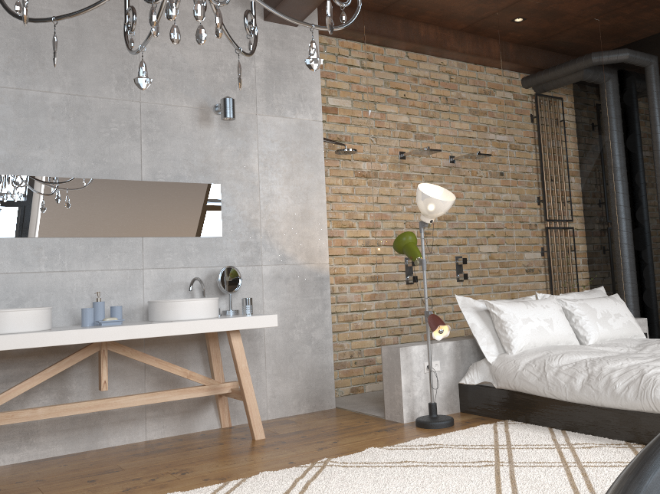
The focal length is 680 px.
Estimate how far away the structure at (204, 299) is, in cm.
455.7
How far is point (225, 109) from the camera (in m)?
4.779
